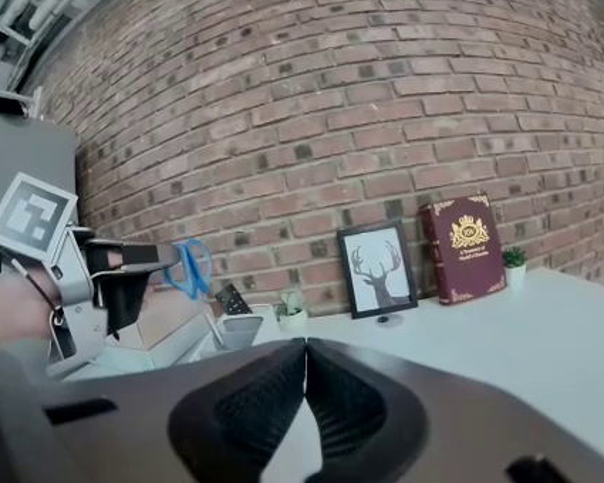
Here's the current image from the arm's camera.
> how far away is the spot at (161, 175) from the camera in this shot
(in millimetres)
I'd say 556 millimetres.
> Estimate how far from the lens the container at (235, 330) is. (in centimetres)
That's 35.5 centimetres.
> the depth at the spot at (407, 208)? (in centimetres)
It's roughly 47.4 centimetres from the lens.
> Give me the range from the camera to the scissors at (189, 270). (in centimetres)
26.0 centimetres from the camera.
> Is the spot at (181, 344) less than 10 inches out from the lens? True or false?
False.
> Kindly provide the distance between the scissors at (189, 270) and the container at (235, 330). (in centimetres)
My estimate is 15.4 centimetres.
